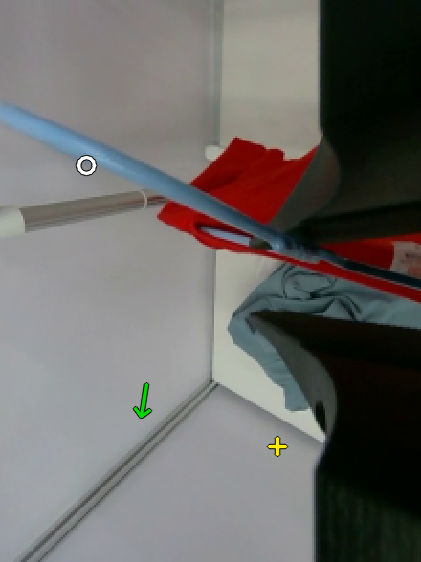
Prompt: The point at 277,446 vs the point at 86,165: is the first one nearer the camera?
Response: No

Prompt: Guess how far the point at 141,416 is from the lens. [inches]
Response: 32.5

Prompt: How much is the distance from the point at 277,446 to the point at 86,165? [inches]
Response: 31.5

